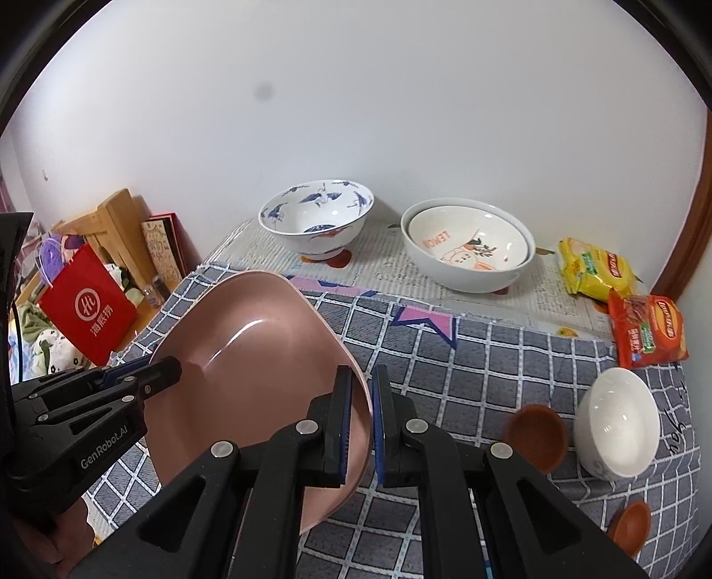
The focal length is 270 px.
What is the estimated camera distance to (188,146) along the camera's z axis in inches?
18.21

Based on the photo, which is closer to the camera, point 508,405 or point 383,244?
point 508,405

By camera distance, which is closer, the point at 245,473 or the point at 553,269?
the point at 245,473

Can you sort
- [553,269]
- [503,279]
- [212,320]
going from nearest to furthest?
[212,320]
[503,279]
[553,269]

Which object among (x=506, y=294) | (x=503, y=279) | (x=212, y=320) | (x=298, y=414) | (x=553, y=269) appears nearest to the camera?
(x=298, y=414)

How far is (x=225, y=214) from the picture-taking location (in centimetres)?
58.5

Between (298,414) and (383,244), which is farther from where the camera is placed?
(383,244)

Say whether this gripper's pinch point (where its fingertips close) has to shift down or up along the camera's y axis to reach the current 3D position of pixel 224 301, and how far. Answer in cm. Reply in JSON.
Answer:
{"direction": "up", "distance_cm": 3.8}

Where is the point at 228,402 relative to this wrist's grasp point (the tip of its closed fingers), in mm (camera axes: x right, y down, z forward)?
(-81, 23, 15)

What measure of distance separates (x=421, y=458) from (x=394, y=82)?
45.5 cm

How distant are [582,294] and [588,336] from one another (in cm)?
9.9

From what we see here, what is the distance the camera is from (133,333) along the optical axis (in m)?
0.576

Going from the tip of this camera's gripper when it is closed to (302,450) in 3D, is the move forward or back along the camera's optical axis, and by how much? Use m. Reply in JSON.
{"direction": "back", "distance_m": 0.062}

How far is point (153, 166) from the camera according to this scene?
51.6 centimetres

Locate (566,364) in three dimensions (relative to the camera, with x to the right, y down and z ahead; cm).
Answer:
(25.2, 7.5, 26.3)

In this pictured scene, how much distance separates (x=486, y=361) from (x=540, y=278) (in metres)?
0.202

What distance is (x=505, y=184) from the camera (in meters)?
0.383

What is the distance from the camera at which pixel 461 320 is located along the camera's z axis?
31.7 cm

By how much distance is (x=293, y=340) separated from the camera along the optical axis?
5.94 inches

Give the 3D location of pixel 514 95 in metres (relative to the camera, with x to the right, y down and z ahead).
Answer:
(0.229, -0.310, 0.273)

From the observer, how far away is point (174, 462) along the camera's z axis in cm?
11.8

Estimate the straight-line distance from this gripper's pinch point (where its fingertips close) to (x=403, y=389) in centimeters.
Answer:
15.8

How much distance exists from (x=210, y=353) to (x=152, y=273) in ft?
2.720

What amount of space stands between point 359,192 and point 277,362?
1.196ft

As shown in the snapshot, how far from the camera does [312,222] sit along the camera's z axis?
47.4cm

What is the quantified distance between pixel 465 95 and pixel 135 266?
0.970m

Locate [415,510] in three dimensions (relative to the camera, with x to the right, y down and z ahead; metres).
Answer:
(0.046, 0.174, 0.180)
